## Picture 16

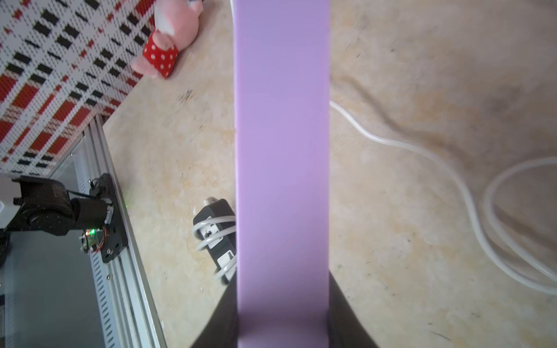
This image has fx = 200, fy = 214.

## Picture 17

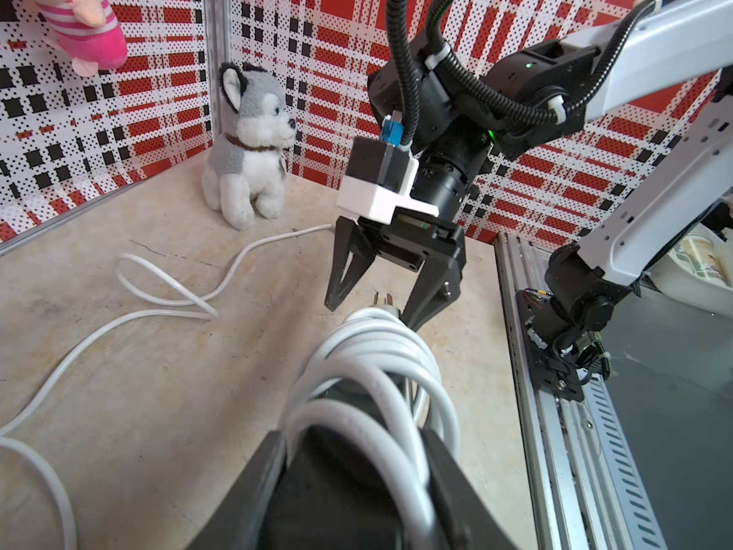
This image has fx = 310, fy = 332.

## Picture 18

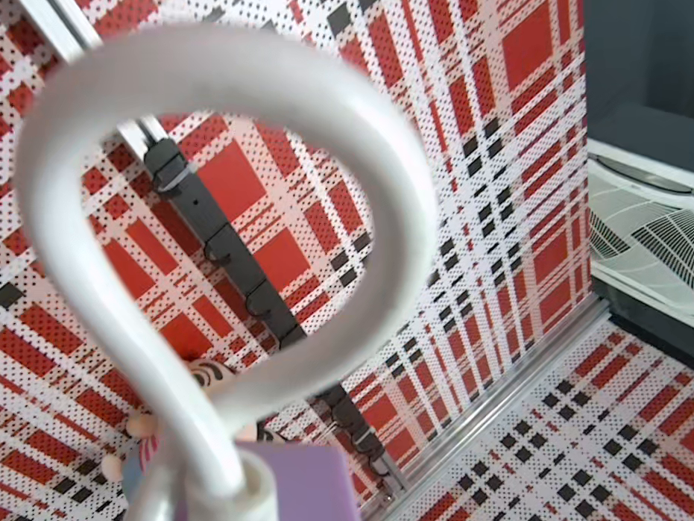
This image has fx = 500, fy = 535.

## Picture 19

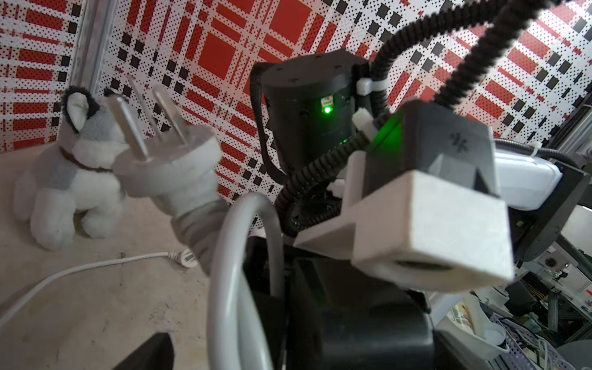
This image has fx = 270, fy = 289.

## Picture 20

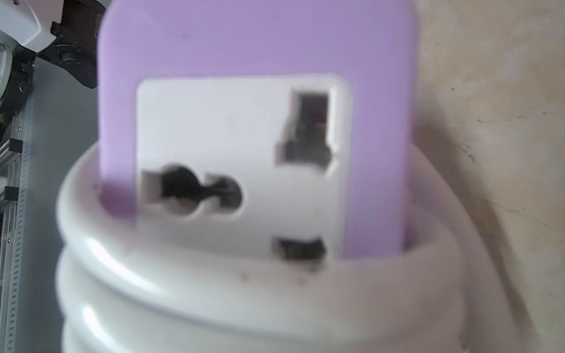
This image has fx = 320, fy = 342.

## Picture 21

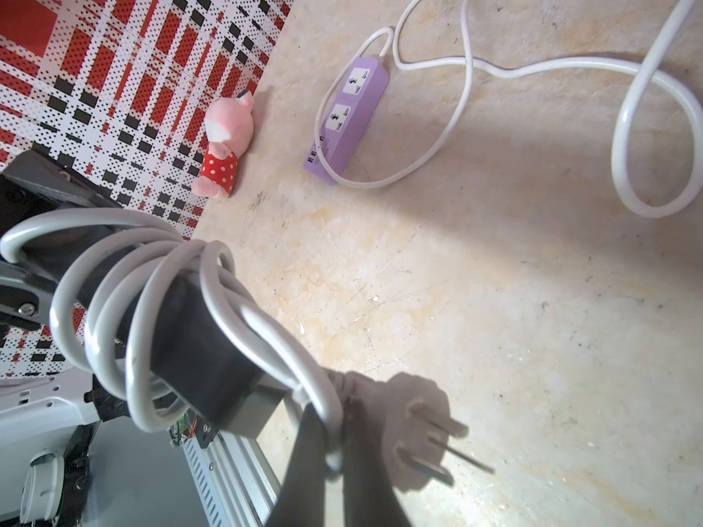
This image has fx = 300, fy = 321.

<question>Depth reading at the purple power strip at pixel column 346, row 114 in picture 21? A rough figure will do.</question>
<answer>about 15 inches</answer>
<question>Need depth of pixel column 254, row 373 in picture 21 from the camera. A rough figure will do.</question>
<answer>about 4 inches</answer>
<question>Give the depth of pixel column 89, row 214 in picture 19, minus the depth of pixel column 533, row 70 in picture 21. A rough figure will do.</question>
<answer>6 inches</answer>
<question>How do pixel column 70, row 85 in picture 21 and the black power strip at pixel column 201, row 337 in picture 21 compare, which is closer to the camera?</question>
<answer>the black power strip at pixel column 201, row 337 in picture 21</answer>
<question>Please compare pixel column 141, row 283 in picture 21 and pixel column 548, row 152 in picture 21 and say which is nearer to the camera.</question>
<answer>pixel column 141, row 283 in picture 21</answer>
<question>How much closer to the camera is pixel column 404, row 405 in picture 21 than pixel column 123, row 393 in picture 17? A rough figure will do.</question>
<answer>9 inches</answer>
